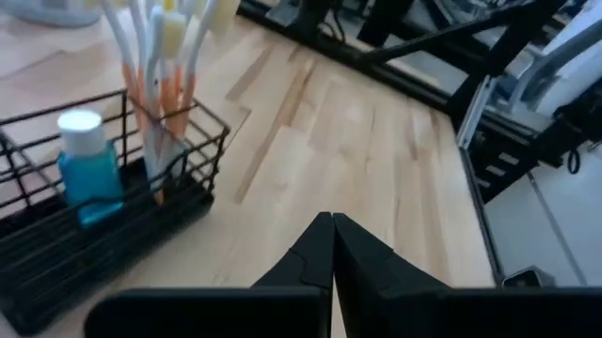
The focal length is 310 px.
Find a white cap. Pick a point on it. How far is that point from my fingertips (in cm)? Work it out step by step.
Where the fingertips would meet: pixel (331, 225), depth ≈ 11.0 cm
White cap: pixel (80, 121), depth ≈ 18.8 cm
Ahead = object depth − fingertip depth = 18.8 − 11.0 = 7.8 cm
Right of the fingertips ≈ -14.9 cm
Down from the fingertips ≈ -5.0 cm
Total distance = √(ahead² + right² + down²) = √(7.8² + (-14.9)² + (-5.0)²) = 17.5 cm
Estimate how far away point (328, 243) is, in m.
0.080
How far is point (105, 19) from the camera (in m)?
0.435
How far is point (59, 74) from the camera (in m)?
0.336
